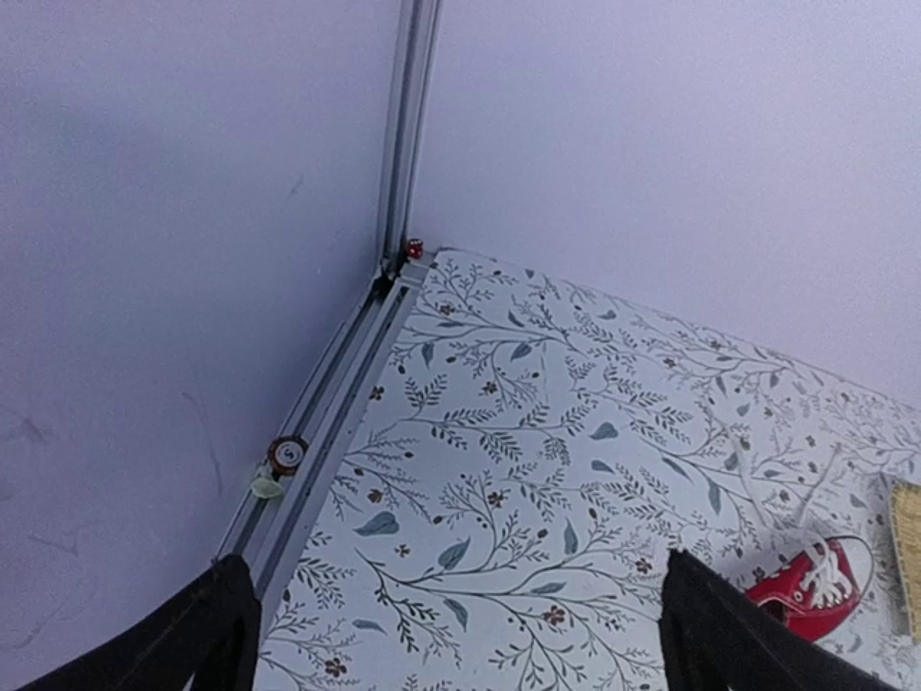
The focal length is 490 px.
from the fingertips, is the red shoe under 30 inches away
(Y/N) Y
